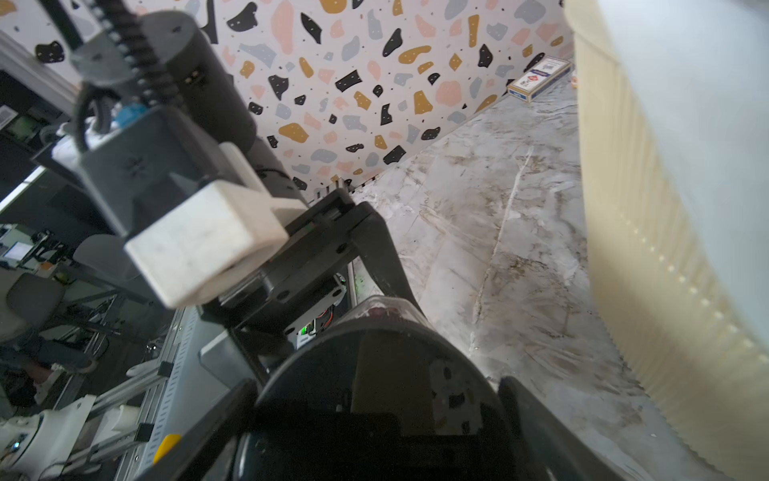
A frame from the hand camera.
Along where the gripper points, the separation between its tips and the cream ribbed bin at pixel <698, 363> is 1.4in.
Relative to the end effector, the cream ribbed bin at pixel <698, 363> falls on the right.
